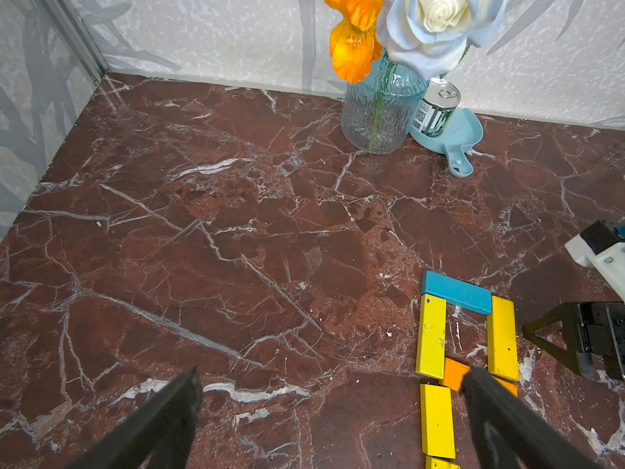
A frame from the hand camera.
1. how far away is pixel (493, 335) from the camera in this shot
Report lengths in centimetres. Tell me briefly.
It's roughly 31.4 cm from the lens.
2. how far away is pixel (72, 82) from the camera in this shot
Report lengths in centimetres. Tell me briefly.
It's roughly 49.8 cm from the lens.
3. how far away is pixel (540, 85) from the camera in this shot
Report lengths in centimetres. Tell me briefly.
It's roughly 50.8 cm from the lens.
4. how far away is pixel (339, 331) from the camera in this shot
Report lengths in centimetres. Tell me briefly.
It's roughly 32.2 cm from the lens.
5. how far away is pixel (586, 270) from the camera in this shot
Report lengths in centimetres. Tell me briefly.
It's roughly 37.7 cm from the lens.
6. how far away is pixel (171, 158) from the camera in this shot
Report lengths in centimetres. Tell me briefly.
It's roughly 42.4 cm from the lens.
